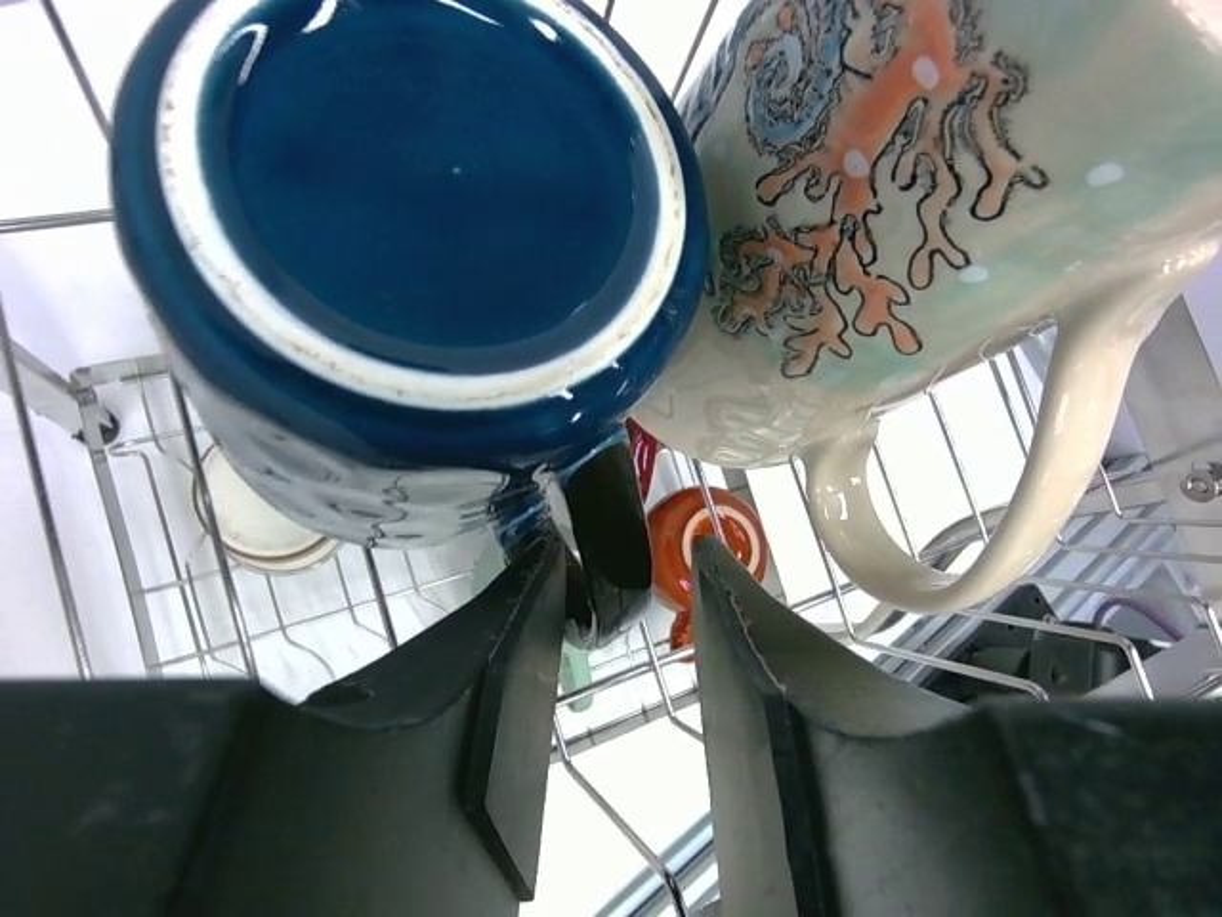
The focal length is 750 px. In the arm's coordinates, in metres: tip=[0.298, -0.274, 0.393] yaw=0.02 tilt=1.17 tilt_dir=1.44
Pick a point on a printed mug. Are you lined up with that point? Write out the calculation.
Printed mug: pixel (944, 176)
Where the gripper would land, going straight down: (625, 555)
Error right in the picture ≈ 0.019 m
Error up in the picture ≈ 0.040 m
Picture right, in the arm's axes = (cos(yaw), sin(yaw)) = (cos(0.02), sin(0.02)) = (1.000, 0.020)
Picture up, in the arm's axes = (-sin(yaw), cos(yaw)) = (-0.020, 1.000)
Move = error right · picture right + error up · picture up = 0.019 · (1.000, 0.020) + 0.040 · (-0.020, 1.000) = (0.018, 0.040) m
New position = tip + move = (0.298, -0.274) + (0.018, 0.040) = (0.316, -0.234) m
Length of the move = √(0.018² + 0.040²) = 0.044 m
Lined up (within 0.02 m)? 0.044 ≥ 0.02, so no
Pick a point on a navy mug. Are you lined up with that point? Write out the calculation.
Navy mug: pixel (413, 220)
Where the gripper would land, going straight down: (625, 555)
Error right in the picture ≈ -0.046 m
Error up in the picture ≈ 0.034 m
Picture right, in the arm's axes = (cos(yaw), sin(yaw)) = (cos(0.02), sin(0.02)) = (1.000, 0.020)
Picture up, in the arm's axes = (-sin(yaw), cos(yaw)) = (-0.020, 1.000)
Move = error right · picture right + error up · picture up = -0.046 · (1.000, 0.020) + 0.034 · (-0.020, 1.000) = (-0.047, 0.033) m
New position = tip + move = (0.298, -0.274) + (-0.047, 0.033) = (0.251, -0.241) m
Length of the move = √((-0.047)² + 0.033²) = 0.057 m
Lined up (within 0.02 m)? 0.057 ≥ 0.02, so no
